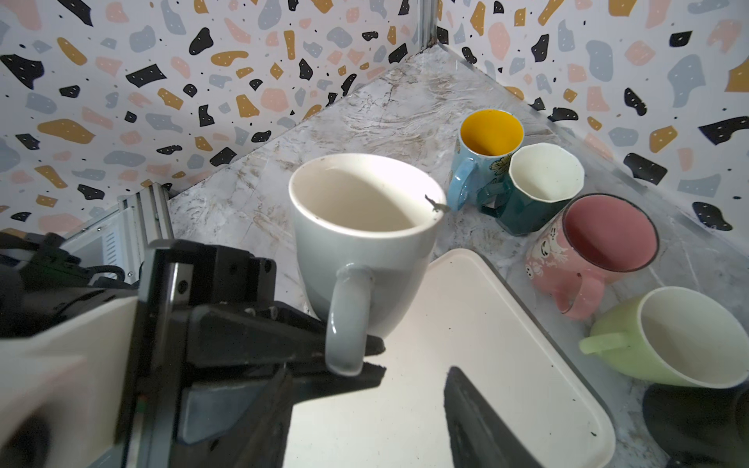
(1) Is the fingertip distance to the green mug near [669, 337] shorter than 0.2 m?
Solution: No
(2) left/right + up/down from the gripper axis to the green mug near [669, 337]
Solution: 0.328 m to the right, 0.135 m down
